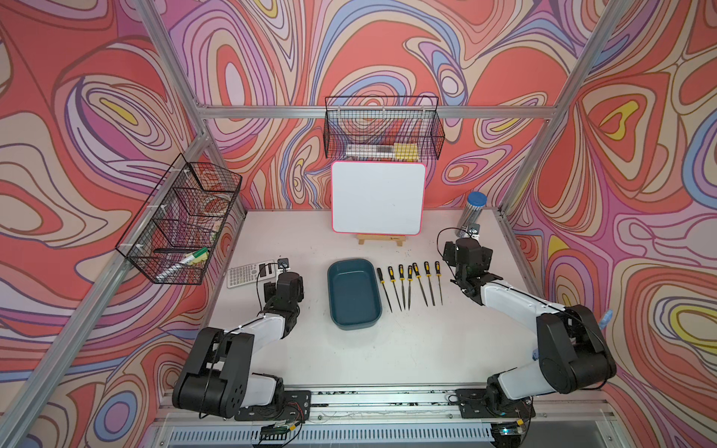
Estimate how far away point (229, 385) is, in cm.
42.5
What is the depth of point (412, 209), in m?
1.04
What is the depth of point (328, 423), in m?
0.73
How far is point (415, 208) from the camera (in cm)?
104.3
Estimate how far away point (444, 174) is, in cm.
113.2
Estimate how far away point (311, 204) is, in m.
1.24
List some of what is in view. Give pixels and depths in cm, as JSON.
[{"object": "aluminium frame back bar", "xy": [542, 112], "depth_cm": 91.2}, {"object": "yellow box in basket", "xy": [403, 152], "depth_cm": 83.4}, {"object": "pink framed whiteboard", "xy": [368, 197], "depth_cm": 102.6}]
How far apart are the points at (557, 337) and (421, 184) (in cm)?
66.5
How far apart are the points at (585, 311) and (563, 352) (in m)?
0.09
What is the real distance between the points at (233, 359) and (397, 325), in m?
0.57
